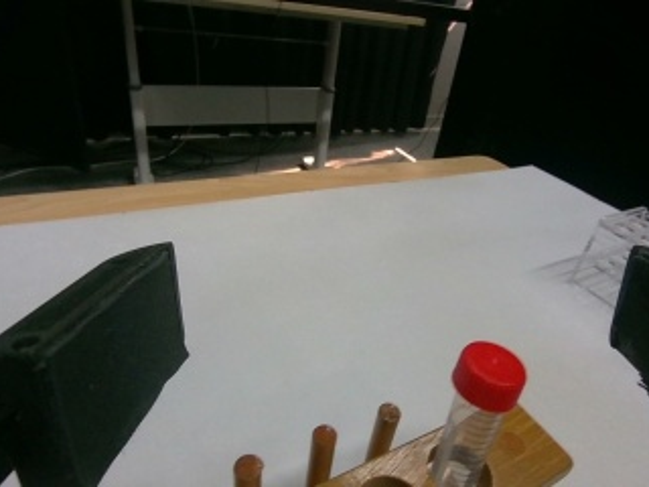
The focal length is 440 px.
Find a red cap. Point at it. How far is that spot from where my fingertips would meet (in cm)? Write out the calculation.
Where the fingertips would meet: at (392, 273), depth ≈ 11.4 cm
Red cap: at (489, 370), depth ≈ 13.3 cm
Forward = object depth − fingertip depth = 13.3 − 11.4 = 1.9 cm
Right of the fingertips ≈ 3.1 cm
Down from the fingertips ≈ 3.1 cm
Straight-line distance = √(forward² + right² + down²) = √(1.9² + 3.1² + 3.1²) = 4.8 cm
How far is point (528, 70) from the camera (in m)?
1.34
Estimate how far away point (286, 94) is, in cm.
182.5
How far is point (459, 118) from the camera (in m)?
1.64
